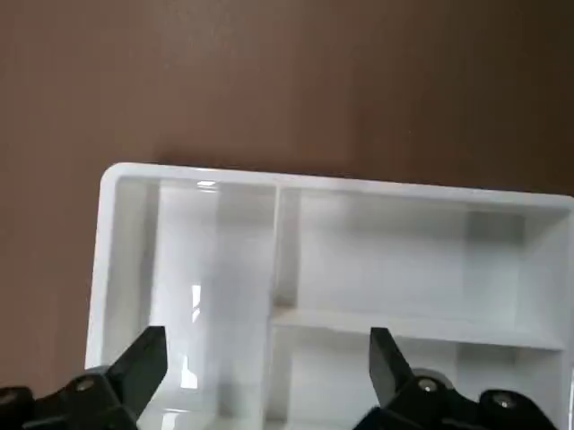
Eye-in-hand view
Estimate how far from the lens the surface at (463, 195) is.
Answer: It's roughly 17.9 cm from the lens.
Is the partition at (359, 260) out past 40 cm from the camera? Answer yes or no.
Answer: No
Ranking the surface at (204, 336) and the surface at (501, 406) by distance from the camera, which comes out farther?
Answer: The surface at (204, 336) is more distant.
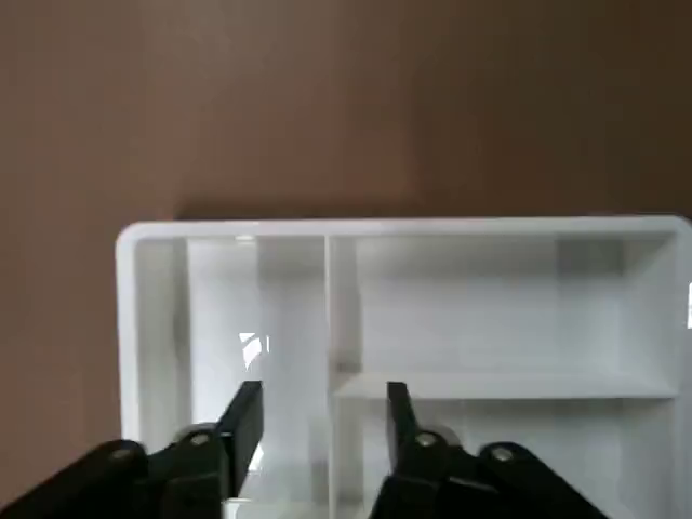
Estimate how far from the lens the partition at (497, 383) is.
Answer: It's roughly 19.4 cm from the lens.
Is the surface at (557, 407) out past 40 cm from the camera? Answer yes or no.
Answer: No
